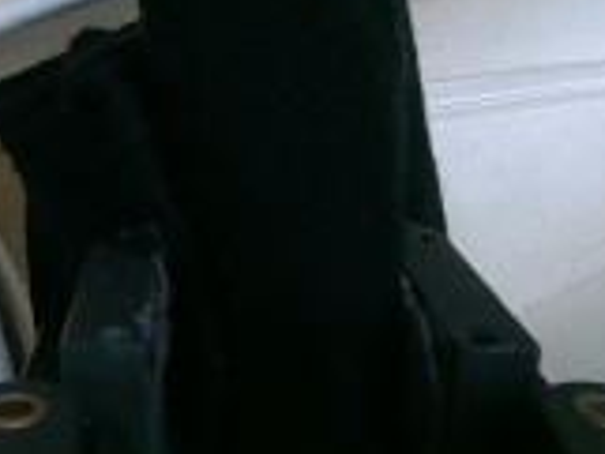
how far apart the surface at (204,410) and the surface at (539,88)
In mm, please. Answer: 197 millimetres
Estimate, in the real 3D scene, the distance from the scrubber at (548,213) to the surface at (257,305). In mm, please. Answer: I can't answer that: there isn't a scrubber in the photo.
